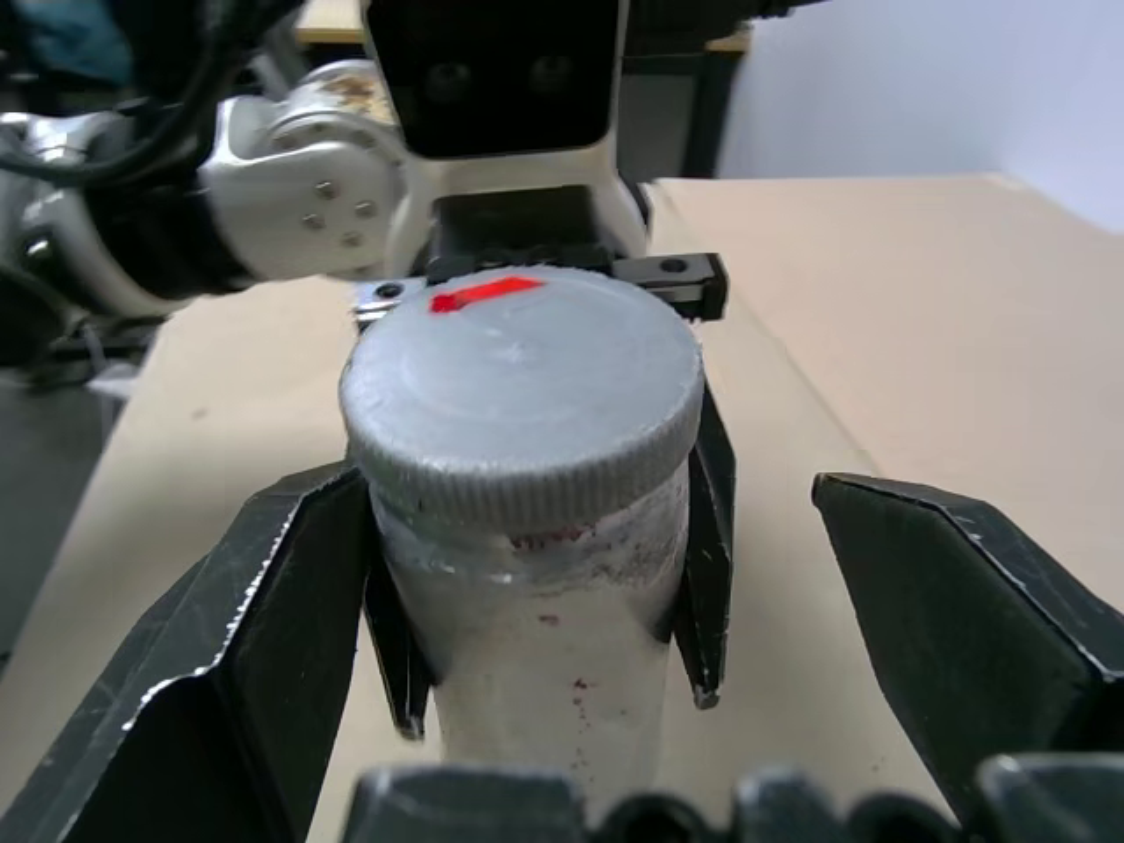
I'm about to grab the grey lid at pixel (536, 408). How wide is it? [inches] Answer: 1.6 inches.
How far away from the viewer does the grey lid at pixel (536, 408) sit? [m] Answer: 0.077 metres.
